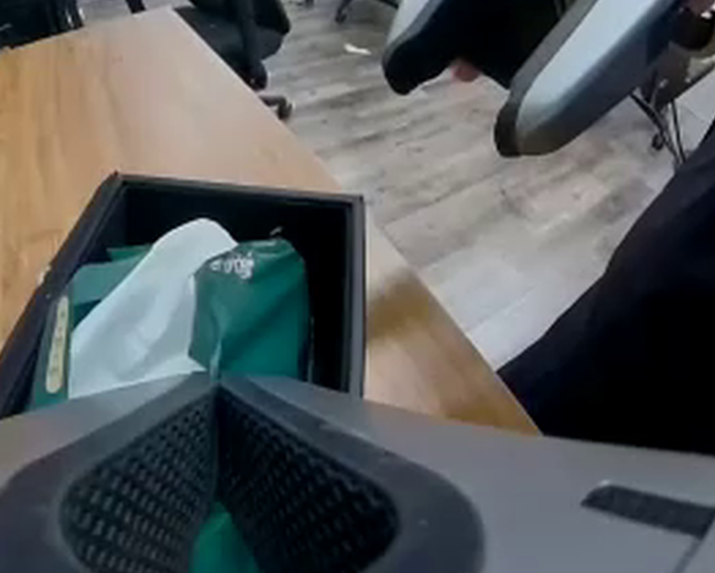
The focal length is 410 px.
In this image, the depth of point (339, 197) is roughly 0.191 meters.
In this image, the depth of point (558, 4) is roughly 0.175 meters.
In this image, the depth of point (225, 197) is roughly 0.183 meters.
In this image, the depth of point (566, 156) is roughly 1.641 meters.
In this image, the depth of point (468, 214) is roughly 1.403 meters.
In this image, the depth of point (296, 115) is roughly 1.583 meters.
